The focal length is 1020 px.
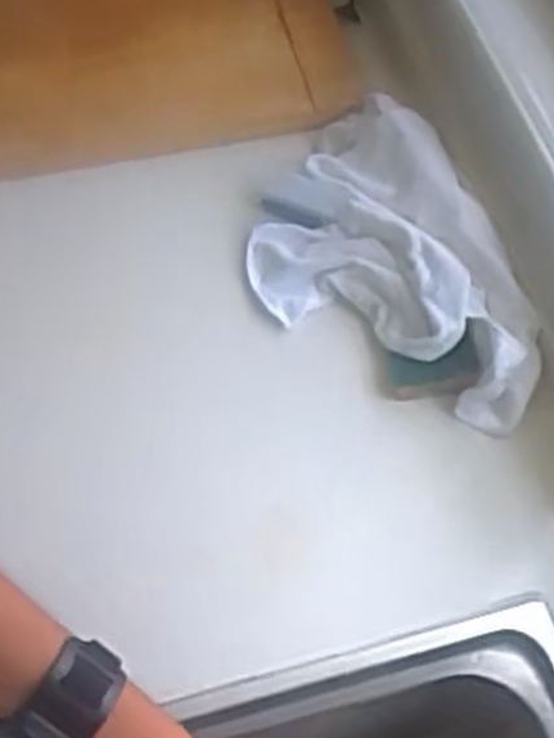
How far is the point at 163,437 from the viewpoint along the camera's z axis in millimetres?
947

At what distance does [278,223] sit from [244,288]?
6.9 centimetres

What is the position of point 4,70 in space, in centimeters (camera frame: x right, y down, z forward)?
(-27.5, -30.1, 100.1)

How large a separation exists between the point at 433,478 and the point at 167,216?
343 millimetres

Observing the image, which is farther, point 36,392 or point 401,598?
point 36,392

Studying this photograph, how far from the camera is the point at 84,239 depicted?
970mm

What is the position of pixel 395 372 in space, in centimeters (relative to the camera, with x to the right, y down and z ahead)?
(10.2, 0.2, 90.2)

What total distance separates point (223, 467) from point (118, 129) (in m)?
0.35

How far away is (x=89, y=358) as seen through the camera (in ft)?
3.15

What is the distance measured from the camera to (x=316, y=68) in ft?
3.44

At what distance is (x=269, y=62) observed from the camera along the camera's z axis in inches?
41.04

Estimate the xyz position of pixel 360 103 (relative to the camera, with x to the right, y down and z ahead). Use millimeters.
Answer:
(81, -256, 978)

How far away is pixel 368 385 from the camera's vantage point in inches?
35.64

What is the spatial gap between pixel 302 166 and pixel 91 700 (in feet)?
2.01

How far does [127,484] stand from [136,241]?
228 millimetres

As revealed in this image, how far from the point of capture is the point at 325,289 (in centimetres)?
92.0

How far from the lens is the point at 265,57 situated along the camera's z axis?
3.418ft

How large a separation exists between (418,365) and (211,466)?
0.677 feet

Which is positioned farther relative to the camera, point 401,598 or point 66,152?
point 66,152

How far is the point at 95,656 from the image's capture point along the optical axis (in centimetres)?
51.5
